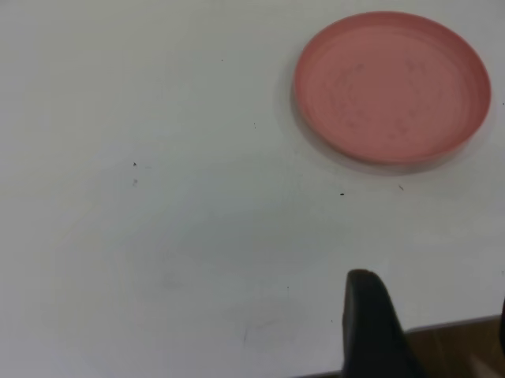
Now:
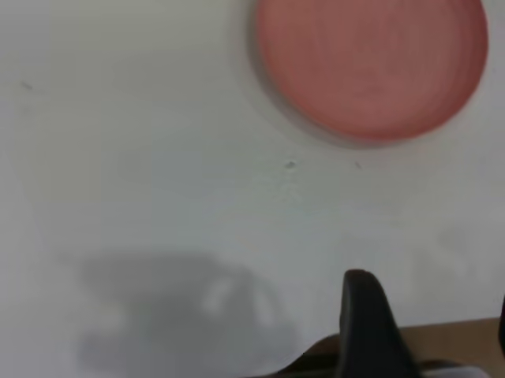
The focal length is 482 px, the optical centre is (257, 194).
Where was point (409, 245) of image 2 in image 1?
[465, 245]
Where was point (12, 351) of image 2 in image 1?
[127, 364]
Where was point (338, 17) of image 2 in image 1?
[363, 82]
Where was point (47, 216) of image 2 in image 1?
[152, 253]
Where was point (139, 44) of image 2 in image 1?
[212, 124]
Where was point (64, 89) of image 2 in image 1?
[160, 162]
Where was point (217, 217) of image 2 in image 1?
[286, 239]
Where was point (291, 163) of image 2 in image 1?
[343, 190]
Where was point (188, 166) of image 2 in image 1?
[258, 203]
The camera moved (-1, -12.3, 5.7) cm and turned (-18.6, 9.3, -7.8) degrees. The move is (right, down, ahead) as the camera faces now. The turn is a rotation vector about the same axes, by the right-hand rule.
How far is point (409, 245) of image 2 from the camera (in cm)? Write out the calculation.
Same point in image 1: (465, 245)
Lens distortion: small
With the camera's turn undone = (465, 245) rotated by (18.6, -9.3, 7.8) degrees = (381, 110)
Parallax in y = 110 - 245 = -135 px
Pixels from centre = 110 - 194 = -84 px
Depth = (focal length · move down - pixels from centre · move ahead) / parallax = (482 · (-12.3) - (-84) · 5.7) / (-135) = (-5928.6 - (-478.8)) / (-135) = -5449.8 / (-135) = 40.4 cm
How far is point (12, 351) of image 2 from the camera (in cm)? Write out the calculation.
Same point in image 1: (127, 364)
Lens distortion: small
With the camera's turn undone = (127, 364) rotated by (18.6, -9.3, 7.8) degrees = (36, 182)
Parallax in y = 182 - 351 = -169 px
Pixels from centre = 182 - 194 = -12 px
Depth = (focal length · move down - pixels from centre · move ahead) / parallax = (482 · (-12.3) - (-12) · 5.7) / (-169) = (-5928.6 - (-68.4)) / (-169) = -5860.2 / (-169) = 34.7 cm
